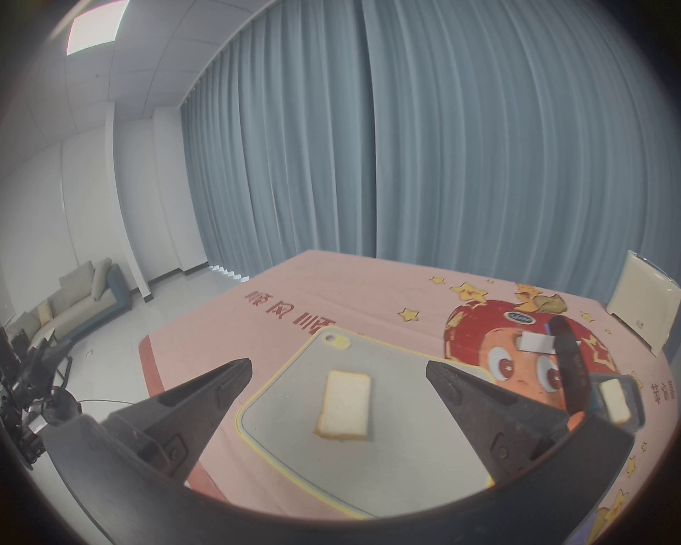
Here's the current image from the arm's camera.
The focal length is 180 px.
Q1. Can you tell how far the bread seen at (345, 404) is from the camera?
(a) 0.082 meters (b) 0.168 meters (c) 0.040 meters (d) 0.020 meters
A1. b

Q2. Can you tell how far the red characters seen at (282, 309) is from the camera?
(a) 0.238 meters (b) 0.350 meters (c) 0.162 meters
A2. b

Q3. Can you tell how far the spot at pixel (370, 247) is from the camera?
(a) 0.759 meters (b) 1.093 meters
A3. b

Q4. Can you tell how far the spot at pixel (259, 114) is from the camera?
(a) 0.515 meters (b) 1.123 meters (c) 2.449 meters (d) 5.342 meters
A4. b

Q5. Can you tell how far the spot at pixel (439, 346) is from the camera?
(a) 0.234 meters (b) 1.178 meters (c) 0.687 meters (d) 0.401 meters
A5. a

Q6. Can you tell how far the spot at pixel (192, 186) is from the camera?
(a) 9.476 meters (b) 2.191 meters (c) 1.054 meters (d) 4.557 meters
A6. b

